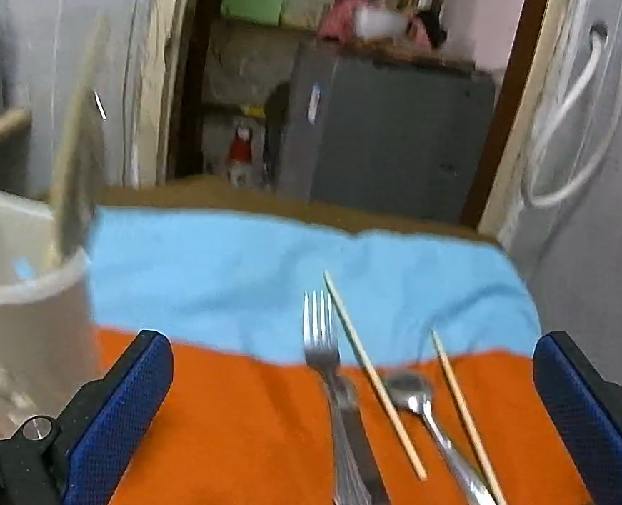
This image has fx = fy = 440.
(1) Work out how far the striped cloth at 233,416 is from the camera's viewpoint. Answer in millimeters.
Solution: ~245 millimeters
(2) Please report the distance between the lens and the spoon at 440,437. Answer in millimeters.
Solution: ~250 millimeters
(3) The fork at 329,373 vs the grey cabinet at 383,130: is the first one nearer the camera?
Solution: yes
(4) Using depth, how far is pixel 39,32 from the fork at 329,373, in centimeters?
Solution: ~69.9 centimeters
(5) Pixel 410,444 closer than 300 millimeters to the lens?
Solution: yes
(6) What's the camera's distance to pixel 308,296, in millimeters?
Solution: ~348 millimeters
